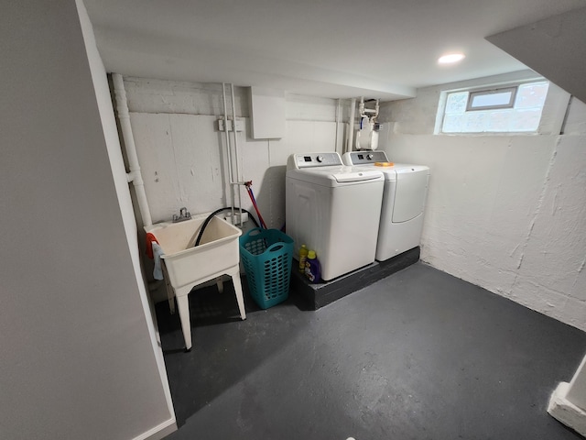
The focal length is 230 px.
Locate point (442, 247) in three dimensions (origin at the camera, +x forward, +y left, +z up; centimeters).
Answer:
(237, -154, -28)

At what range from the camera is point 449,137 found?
2.16m

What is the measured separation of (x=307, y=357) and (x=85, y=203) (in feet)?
4.64

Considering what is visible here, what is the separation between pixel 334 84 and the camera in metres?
1.81

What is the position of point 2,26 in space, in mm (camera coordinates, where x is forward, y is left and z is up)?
(558, 706, 470)

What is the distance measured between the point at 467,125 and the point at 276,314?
2436 millimetres

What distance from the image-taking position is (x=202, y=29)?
1.07m

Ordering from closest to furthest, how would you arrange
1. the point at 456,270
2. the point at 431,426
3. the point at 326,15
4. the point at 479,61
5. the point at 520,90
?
1. the point at 326,15
2. the point at 431,426
3. the point at 479,61
4. the point at 520,90
5. the point at 456,270

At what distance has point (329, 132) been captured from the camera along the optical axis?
2586 millimetres

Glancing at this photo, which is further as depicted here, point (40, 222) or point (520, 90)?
point (520, 90)

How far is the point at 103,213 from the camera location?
2.49 ft

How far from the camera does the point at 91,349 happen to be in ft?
2.79

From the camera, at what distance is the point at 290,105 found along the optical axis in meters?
2.28

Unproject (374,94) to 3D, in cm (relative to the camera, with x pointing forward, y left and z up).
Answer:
(225, -80, 122)

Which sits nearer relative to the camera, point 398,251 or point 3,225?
point 3,225

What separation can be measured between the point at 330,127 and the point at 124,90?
1888 mm

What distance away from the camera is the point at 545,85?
1.67m

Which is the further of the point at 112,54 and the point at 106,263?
the point at 112,54

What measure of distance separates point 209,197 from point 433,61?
6.36 ft

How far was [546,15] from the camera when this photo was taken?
2.96ft

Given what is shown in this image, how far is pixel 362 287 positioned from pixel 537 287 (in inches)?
52.3

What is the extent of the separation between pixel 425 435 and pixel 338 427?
0.41 meters

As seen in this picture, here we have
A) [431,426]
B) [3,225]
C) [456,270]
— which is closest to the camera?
[3,225]
